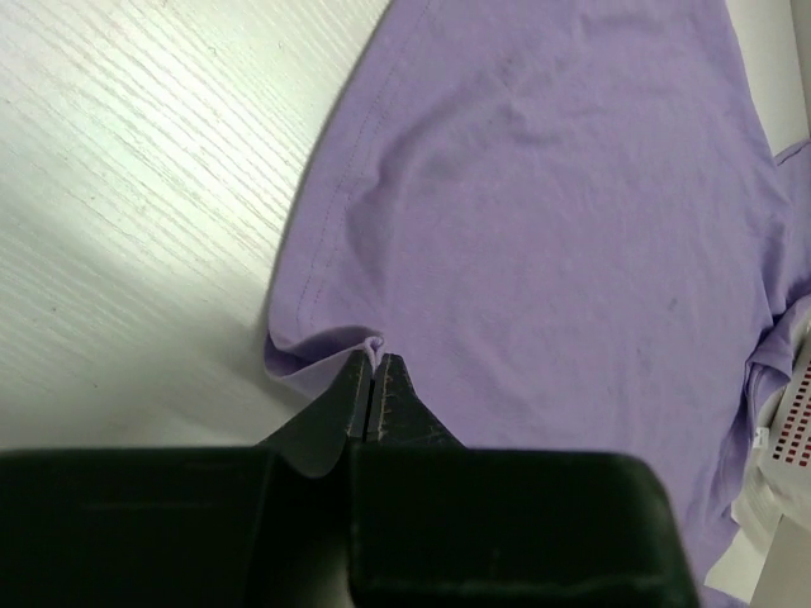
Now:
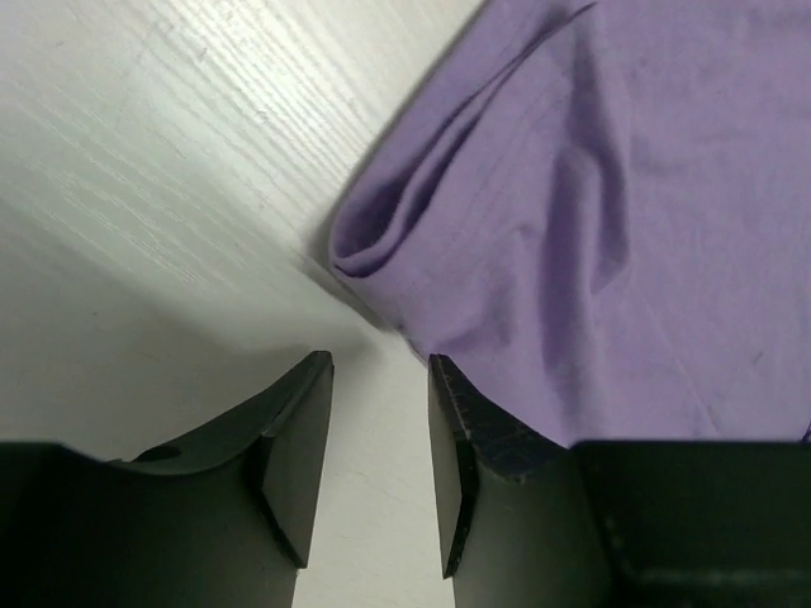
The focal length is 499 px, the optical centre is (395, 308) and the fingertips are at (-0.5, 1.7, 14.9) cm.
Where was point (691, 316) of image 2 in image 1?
[598, 262]
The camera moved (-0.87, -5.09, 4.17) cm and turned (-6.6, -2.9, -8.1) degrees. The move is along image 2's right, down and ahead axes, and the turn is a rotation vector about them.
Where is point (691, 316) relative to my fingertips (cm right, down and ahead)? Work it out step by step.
Match in image 1: (598, 262)
Lens distortion: small
Without the rotation = (598, 262) rotated by (6.6, 2.9, 8.1) degrees = (640, 234)
Disparity in y = 234 − 316 = -82 px
Pixels from centre = 234 − 308 = -74 px
Depth = (focal length × move down − pixels from centre × move ahead) ÷ disparity = (499 × (-5.09) − (-74) × 4.17) ÷ (-82) = (-2539.91 − (-308.58)) ÷ (-82) = -2231.33 ÷ (-82) = 27.2 cm
Right of the camera ≈ 16.3 cm
Down from the camera ≈ 0.4 cm
From the fingertips = (right, down, depth) − fingertips = (16.3, 0.4, 27.2) − (-0.5, 1.7, 14.9) = (16.8, -1.3, 12.3) cm
Between the fingers? no
